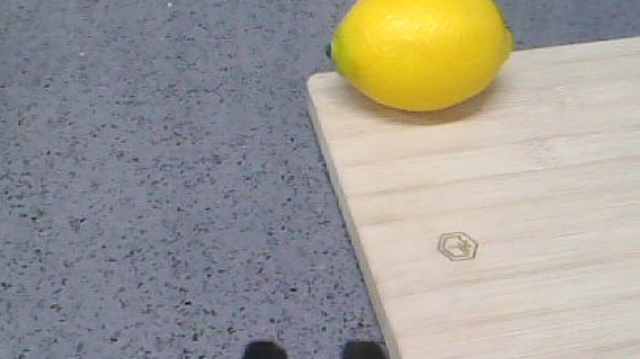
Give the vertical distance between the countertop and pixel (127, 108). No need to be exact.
0cm
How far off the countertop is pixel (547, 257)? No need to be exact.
2cm
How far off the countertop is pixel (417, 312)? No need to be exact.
2cm
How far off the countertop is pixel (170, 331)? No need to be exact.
0cm
